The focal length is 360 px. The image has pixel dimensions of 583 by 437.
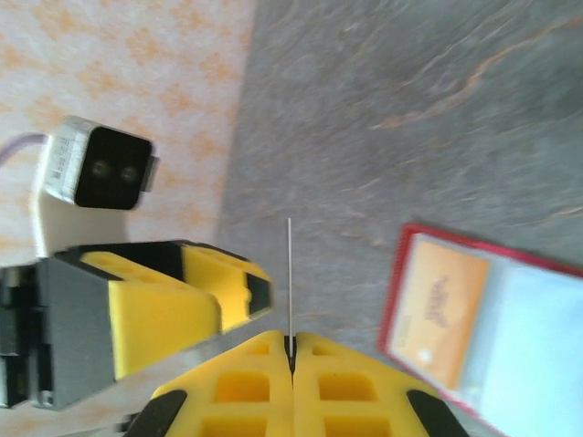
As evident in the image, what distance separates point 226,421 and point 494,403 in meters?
0.202

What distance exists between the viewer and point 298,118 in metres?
0.436

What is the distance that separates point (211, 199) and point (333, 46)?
0.394m

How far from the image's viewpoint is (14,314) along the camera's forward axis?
0.486ft

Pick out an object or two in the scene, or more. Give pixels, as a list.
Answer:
- thin credit card [290,268]

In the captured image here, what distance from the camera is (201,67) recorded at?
2.047ft

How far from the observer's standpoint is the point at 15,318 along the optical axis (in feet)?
0.486

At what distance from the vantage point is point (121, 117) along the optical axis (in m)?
0.590

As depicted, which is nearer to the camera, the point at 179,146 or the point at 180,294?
the point at 180,294

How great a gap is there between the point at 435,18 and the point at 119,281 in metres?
0.282

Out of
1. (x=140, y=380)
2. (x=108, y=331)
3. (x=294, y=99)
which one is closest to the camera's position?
(x=108, y=331)

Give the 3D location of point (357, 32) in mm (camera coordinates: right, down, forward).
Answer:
(65, -184, 349)

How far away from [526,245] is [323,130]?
23.9 cm

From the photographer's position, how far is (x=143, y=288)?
0.129 m

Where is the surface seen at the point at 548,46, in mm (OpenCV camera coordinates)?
(146, -97, 198)

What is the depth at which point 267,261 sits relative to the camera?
18.65 inches

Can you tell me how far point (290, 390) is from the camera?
0.064m

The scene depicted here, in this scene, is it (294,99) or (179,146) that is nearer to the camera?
(294,99)
